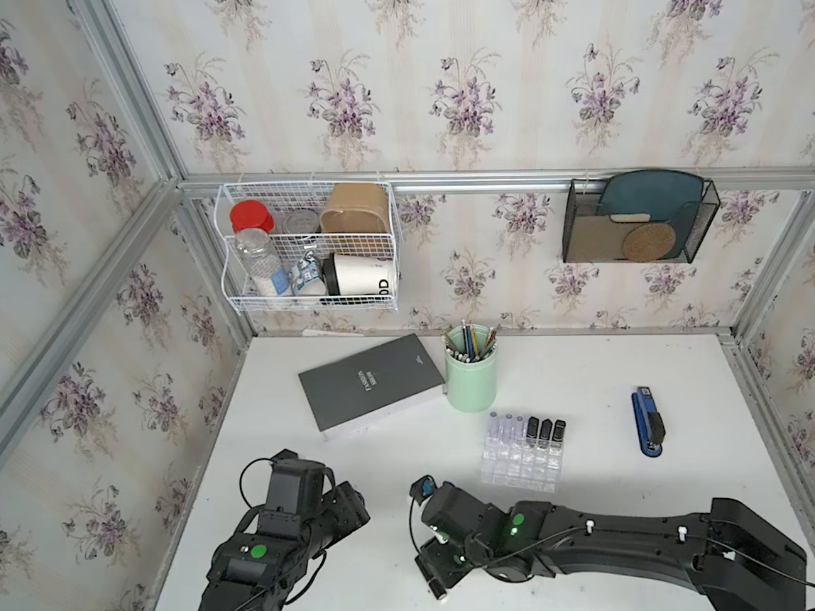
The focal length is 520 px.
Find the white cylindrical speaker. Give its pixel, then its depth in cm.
(343, 275), 94.8 cm
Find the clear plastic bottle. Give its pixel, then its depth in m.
(258, 251), 0.858 m
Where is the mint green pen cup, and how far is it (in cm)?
(471, 356), 95.0 cm
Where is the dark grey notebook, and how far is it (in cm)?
(338, 391), 107.3 cm
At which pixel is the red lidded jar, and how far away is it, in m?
(246, 214), 0.933 m
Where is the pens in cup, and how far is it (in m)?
(468, 350), 1.044 m
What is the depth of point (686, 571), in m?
0.466
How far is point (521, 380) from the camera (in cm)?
112.4
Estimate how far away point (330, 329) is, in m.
1.260
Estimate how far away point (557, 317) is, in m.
1.246
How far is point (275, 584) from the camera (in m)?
0.524
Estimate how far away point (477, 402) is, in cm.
108.9
